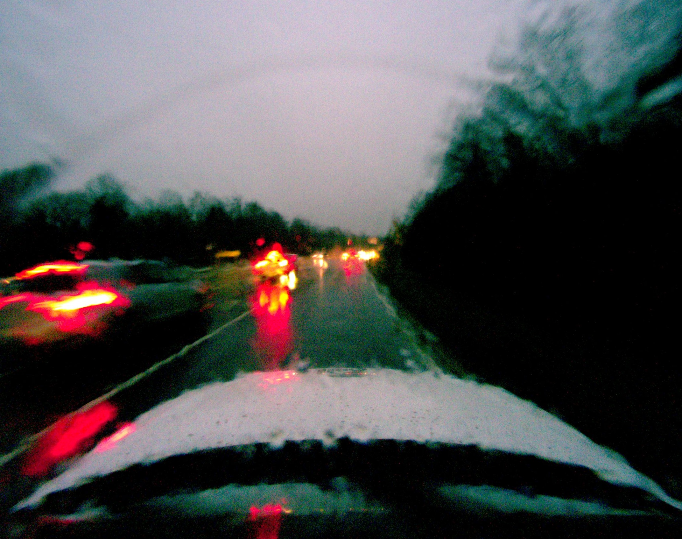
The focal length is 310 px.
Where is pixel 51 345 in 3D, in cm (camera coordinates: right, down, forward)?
(-380, 98, 407)

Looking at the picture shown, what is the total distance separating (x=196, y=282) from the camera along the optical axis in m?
7.39

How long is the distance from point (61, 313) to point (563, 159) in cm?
1266

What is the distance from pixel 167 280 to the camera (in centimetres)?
610

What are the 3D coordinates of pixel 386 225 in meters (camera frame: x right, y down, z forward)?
(2.93, -2.80, 19.59)

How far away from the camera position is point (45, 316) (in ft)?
13.4

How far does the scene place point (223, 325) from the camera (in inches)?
259

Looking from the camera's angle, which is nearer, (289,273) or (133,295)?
(133,295)

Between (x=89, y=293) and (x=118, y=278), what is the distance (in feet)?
1.97

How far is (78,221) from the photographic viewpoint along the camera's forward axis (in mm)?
47555

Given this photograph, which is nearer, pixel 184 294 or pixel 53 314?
pixel 53 314

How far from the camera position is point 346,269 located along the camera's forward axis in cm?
4175

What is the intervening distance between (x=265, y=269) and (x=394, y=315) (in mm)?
11736

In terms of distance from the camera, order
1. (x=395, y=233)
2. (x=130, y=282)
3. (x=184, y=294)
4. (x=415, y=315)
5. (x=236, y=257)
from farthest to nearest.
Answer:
(x=236, y=257)
(x=395, y=233)
(x=415, y=315)
(x=184, y=294)
(x=130, y=282)

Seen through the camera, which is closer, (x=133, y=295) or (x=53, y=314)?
(x=53, y=314)

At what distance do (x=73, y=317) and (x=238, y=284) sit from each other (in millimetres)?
29750

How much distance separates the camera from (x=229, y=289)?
32.9 metres

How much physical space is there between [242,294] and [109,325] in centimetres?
2927

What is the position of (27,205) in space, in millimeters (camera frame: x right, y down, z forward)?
(-43659, -8798, 42107)

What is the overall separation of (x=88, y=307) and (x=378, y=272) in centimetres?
2078

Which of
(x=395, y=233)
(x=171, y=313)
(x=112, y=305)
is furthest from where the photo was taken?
(x=395, y=233)

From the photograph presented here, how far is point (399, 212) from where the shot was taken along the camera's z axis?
19.1m

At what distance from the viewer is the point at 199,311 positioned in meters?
7.50
